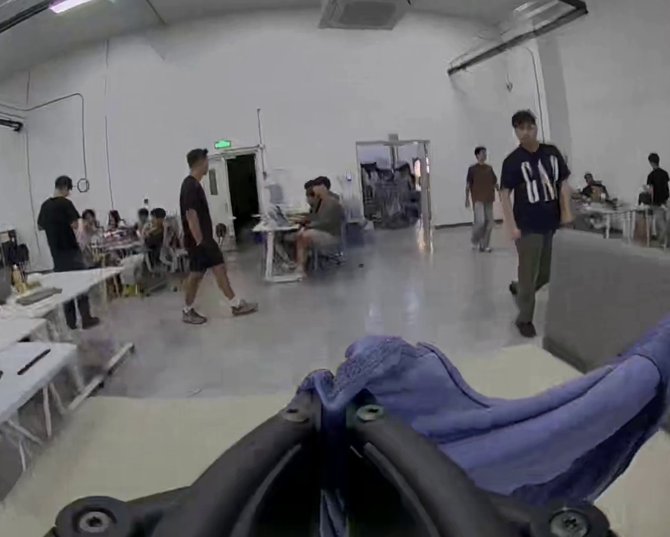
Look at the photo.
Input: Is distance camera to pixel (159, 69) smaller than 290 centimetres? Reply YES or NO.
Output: NO.
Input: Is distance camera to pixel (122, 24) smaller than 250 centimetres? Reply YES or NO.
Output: NO.
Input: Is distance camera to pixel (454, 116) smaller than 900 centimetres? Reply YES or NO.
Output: YES.
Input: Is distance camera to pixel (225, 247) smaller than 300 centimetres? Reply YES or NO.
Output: NO.
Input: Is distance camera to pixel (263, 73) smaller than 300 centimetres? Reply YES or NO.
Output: NO.
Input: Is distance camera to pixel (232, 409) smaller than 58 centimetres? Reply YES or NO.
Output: NO.
